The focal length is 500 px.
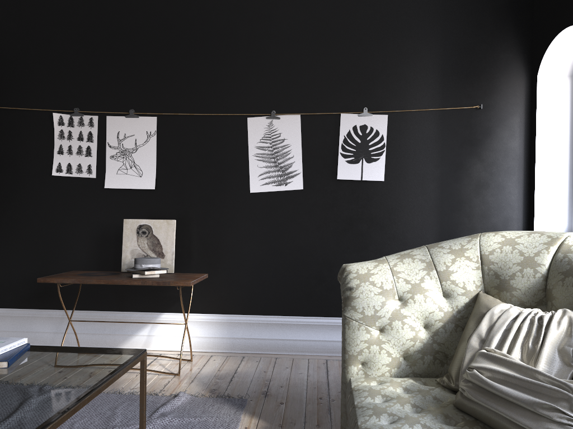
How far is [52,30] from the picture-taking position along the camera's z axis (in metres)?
4.44

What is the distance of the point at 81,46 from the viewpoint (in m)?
4.43

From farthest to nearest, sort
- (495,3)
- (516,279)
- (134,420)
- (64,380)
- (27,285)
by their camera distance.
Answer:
1. (27,285)
2. (495,3)
3. (134,420)
4. (516,279)
5. (64,380)

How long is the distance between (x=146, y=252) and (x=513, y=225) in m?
3.10

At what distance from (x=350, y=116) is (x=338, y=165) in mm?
429

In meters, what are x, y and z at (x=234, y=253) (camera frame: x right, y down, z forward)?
(-0.46, 0.26, 4.36)

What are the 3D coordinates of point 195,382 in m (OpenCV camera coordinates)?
(-0.65, 1.13, 3.52)

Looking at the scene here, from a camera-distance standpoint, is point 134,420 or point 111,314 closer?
point 134,420

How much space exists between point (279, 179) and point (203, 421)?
217 centimetres

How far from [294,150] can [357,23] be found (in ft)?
4.02

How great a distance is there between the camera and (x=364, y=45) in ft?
14.0

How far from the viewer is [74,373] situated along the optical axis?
1911 millimetres

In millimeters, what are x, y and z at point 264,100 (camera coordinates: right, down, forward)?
(-188, -1086, 4331)

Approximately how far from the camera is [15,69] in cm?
446

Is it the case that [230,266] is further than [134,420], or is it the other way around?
[230,266]

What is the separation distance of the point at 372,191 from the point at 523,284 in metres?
2.13

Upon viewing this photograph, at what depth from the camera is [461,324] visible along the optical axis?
2.38 metres

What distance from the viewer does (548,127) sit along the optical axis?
410 centimetres

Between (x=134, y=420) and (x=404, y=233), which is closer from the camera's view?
(x=134, y=420)

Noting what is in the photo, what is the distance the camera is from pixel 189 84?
437 centimetres

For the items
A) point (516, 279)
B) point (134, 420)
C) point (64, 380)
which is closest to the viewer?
point (64, 380)

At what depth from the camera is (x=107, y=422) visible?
9.19 ft

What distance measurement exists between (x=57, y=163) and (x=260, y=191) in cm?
184
